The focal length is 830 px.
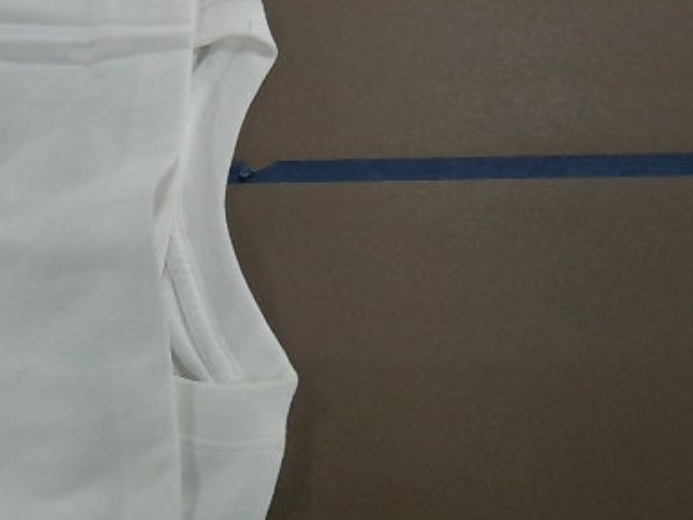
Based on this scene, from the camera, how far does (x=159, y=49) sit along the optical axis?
358 mm

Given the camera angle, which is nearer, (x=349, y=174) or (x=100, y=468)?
(x=100, y=468)

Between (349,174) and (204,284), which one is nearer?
(204,284)

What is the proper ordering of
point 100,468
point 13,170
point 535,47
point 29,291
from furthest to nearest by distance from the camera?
point 535,47 > point 13,170 > point 29,291 > point 100,468

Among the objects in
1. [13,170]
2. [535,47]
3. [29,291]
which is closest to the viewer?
[29,291]

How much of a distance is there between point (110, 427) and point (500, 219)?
6.61 inches

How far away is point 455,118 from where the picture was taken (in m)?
0.35

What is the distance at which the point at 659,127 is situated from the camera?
0.35 m

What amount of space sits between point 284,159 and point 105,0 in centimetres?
11.2

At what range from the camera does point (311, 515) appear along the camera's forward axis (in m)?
0.29

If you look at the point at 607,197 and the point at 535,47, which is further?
the point at 535,47

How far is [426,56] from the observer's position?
361 mm

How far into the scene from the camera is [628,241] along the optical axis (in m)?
0.33

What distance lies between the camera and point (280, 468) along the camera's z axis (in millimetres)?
295

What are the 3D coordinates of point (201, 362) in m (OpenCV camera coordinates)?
(-0.054, 0.038, 0.305)

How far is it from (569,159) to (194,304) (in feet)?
0.52

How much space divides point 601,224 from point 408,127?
0.281 ft

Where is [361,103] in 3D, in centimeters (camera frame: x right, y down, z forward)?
(0.6, -6.4, 35.2)

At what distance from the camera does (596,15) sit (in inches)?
14.52

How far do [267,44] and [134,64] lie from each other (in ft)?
0.19

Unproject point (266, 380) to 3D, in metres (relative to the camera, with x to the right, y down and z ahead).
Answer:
(-0.029, 0.044, 0.302)

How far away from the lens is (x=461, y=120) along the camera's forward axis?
0.35m

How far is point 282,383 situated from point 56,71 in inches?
6.66
